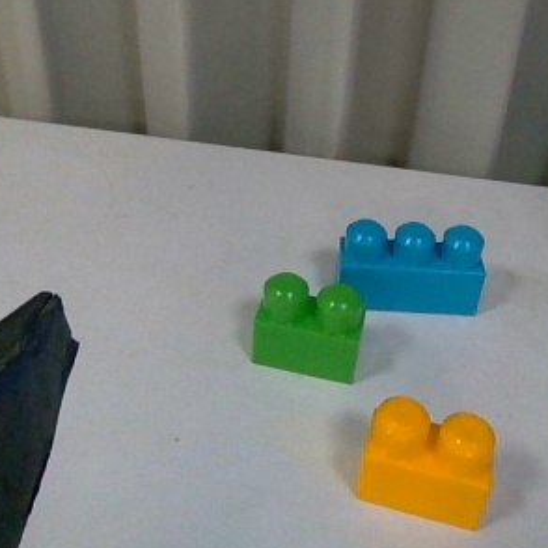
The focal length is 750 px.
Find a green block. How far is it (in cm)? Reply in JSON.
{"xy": [306, 334], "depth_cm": 43.6}
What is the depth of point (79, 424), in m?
0.418
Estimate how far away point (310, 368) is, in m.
0.452
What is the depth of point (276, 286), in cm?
43.7
